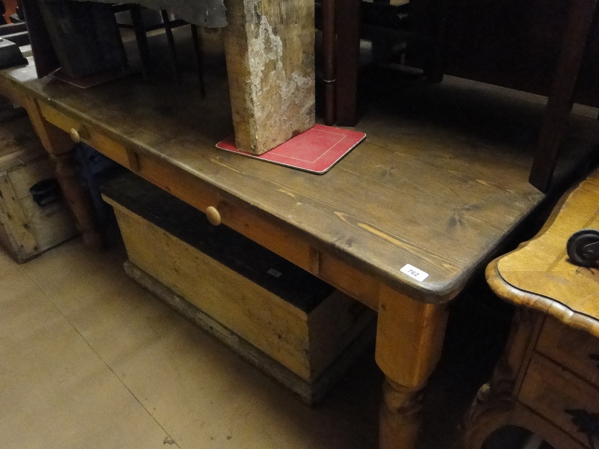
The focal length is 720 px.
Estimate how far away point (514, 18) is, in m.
2.21
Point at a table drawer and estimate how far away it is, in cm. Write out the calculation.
Location: (227, 211)
Opposite edges: (138, 159), (315, 263)
Apparent span = sqrt((315 - 138)^2 + (263 - 159)^2) = 205 px
True span ≈ 56.7 cm
Depth = focal length * true span / apparent span = 720 * 56.7 / 205 = 199.1 cm
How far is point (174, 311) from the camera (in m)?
2.76
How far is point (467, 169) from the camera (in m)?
1.94
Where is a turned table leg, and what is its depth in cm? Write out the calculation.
Location: (66, 173)
Opposite edges: (32, 99), (98, 249)
Apparent span = sqrt((98 - 32)^2 + (249 - 99)^2) = 164 px
True span ≈ 64.3 cm
Depth = focal length * true span / apparent span = 720 * 64.3 / 164 = 282.3 cm
